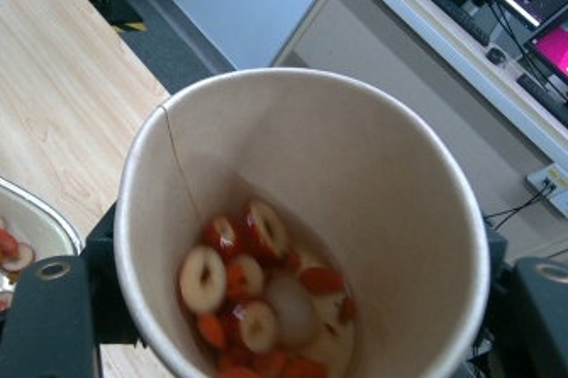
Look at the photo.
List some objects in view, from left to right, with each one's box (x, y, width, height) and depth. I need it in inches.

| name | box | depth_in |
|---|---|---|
| red date slice | [0, 242, 36, 31] | 7.7 |
| black computer mouse | [485, 47, 22, 19] | 48.3 |

